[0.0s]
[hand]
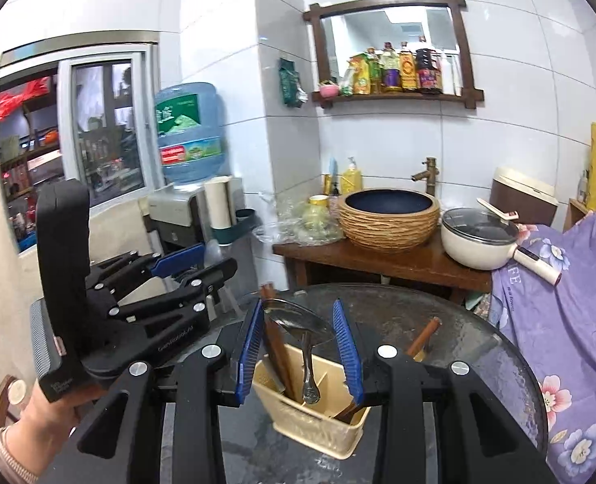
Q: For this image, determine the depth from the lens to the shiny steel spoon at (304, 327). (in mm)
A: roughly 125 millimetres
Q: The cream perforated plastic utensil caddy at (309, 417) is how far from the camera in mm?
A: roughly 222 millimetres
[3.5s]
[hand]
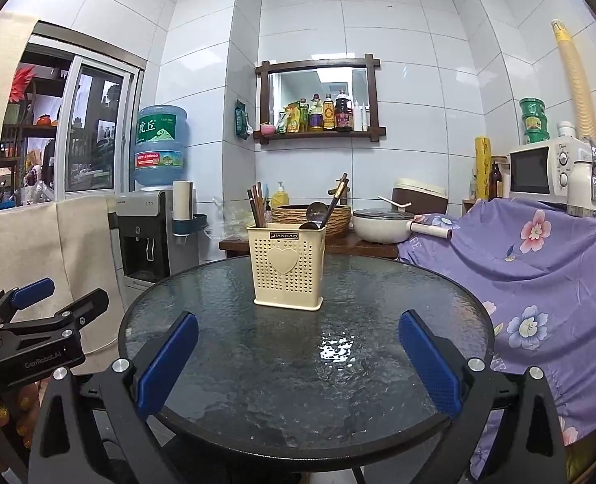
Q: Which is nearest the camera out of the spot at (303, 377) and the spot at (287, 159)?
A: the spot at (303, 377)
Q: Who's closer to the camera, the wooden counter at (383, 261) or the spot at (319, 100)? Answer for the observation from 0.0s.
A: the wooden counter at (383, 261)
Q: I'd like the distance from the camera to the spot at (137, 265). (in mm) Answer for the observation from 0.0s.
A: roughly 173 millimetres
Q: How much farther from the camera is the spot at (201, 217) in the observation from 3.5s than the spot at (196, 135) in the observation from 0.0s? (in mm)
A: 297 millimetres
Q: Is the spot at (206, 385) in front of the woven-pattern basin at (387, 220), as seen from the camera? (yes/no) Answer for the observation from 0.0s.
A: yes
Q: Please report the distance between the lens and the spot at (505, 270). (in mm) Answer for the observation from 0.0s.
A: roughly 570 millimetres
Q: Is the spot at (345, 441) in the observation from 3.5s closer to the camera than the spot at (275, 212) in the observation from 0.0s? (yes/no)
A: yes
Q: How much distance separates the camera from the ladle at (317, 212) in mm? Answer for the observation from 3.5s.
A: roughly 479 millimetres
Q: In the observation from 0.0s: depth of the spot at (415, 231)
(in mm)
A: roughly 730 millimetres
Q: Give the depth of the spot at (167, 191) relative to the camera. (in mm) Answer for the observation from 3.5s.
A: roughly 951 millimetres
